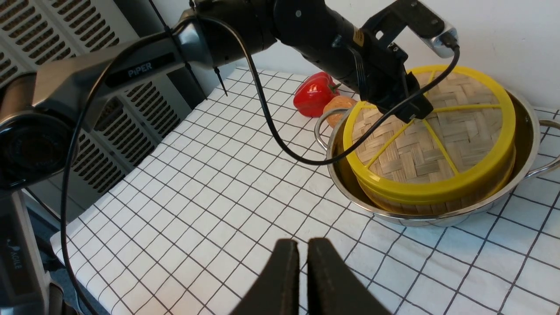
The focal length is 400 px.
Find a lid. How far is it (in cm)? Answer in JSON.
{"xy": [422, 160], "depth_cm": 50.3}
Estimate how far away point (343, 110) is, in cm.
70.1
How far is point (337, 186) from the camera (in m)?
0.556
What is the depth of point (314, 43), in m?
0.382
